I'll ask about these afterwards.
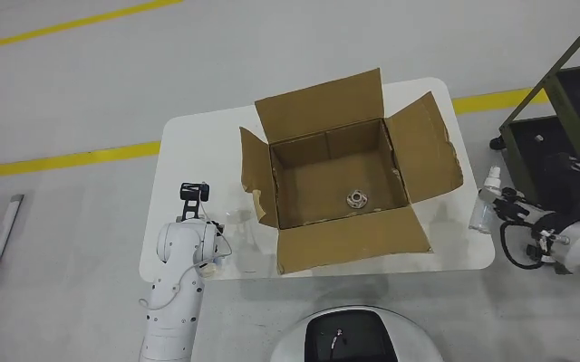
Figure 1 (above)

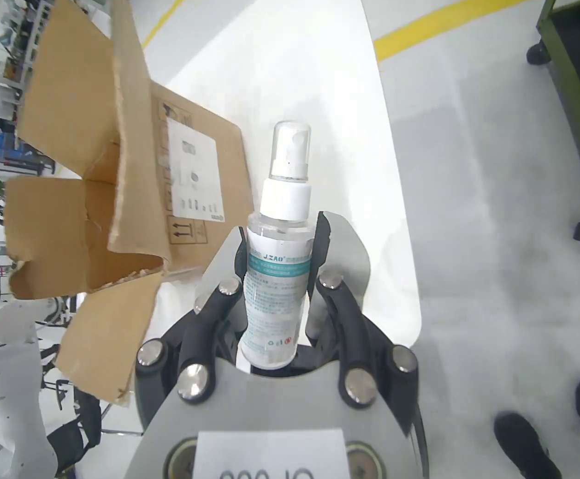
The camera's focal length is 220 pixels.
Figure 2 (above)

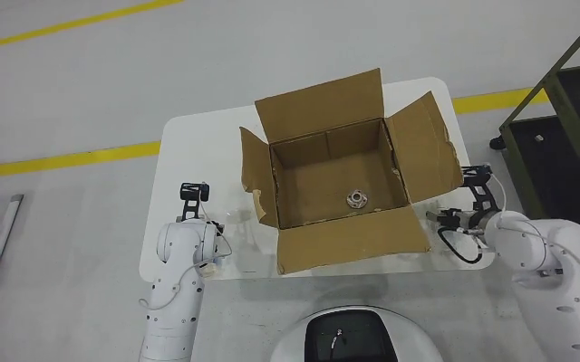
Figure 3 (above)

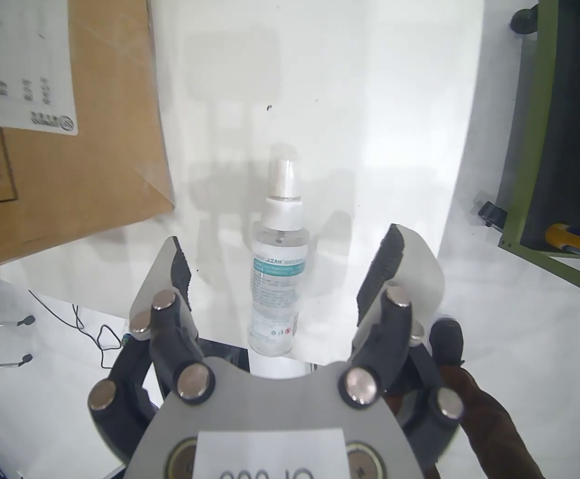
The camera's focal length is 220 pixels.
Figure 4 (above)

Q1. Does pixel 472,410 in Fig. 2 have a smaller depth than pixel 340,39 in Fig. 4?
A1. no

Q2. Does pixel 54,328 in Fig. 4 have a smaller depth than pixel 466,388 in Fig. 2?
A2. no

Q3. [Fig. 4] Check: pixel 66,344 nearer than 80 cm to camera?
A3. no

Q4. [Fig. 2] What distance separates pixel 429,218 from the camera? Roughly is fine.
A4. about 76 cm

